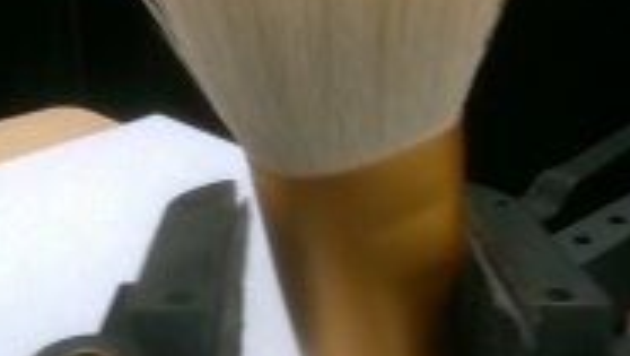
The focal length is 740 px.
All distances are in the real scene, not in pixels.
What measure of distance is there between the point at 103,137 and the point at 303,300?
19.31 inches

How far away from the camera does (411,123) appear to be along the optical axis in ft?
0.259

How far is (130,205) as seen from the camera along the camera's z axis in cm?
45.5

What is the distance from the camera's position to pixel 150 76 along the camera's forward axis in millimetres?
1328

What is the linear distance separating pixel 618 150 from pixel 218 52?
118mm

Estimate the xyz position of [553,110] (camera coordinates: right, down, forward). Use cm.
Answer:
(32.0, -9.1, 101.5)

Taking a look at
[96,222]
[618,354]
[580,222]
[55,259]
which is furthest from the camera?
[96,222]

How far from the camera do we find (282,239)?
8.5 cm

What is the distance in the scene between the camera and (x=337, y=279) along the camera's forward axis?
83mm

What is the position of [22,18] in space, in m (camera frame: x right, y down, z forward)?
(-0.538, -0.292, 1.320)

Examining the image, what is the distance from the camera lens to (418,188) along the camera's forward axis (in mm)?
81

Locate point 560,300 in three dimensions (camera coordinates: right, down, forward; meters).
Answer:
(0.025, 0.012, 0.075)

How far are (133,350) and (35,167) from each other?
0.443 m

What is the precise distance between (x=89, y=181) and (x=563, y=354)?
1.442 feet

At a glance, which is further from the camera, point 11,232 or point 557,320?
point 11,232

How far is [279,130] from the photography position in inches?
3.07

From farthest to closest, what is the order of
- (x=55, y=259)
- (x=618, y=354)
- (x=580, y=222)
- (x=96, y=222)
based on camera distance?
(x=96, y=222), (x=55, y=259), (x=580, y=222), (x=618, y=354)

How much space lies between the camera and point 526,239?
0.089 meters

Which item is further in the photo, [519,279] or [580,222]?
[580,222]

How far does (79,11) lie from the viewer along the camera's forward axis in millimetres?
1378

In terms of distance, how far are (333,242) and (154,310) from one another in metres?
0.021

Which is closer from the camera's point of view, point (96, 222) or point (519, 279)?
point (519, 279)
